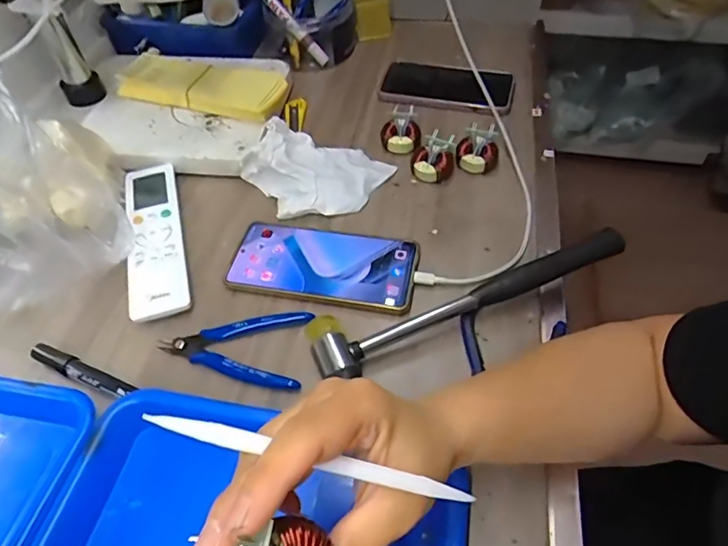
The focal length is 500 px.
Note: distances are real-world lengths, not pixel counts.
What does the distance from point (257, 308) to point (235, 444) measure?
0.250m

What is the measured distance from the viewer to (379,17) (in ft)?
2.205

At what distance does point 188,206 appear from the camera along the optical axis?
497mm

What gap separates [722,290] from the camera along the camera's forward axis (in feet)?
5.054

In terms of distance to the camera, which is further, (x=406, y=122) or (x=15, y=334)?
(x=406, y=122)

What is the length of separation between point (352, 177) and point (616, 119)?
3.995 feet

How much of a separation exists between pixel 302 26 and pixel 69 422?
519mm

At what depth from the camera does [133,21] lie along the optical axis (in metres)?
0.644

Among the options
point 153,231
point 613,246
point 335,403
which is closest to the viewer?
point 335,403

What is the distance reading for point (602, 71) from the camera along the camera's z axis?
1407mm

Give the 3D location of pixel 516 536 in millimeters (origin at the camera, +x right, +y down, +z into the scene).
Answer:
(96, 166, 314)

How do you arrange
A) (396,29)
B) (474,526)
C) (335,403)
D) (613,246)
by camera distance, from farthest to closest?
(396,29) > (613,246) > (474,526) > (335,403)

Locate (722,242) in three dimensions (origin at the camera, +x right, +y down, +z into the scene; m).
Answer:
(1.052, -0.090, 1.463)

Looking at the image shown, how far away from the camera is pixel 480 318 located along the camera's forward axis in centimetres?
41.1

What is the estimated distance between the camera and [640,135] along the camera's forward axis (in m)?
1.434

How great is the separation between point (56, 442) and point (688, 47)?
157.6cm

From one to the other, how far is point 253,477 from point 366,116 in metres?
0.471

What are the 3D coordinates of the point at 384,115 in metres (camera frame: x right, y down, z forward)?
(0.023, -0.175, 0.553)

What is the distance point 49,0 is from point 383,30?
395 millimetres

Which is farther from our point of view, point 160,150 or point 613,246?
point 160,150

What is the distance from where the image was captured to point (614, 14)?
116.5 cm

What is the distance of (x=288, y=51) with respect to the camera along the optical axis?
0.666 m

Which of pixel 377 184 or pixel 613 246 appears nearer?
pixel 613 246
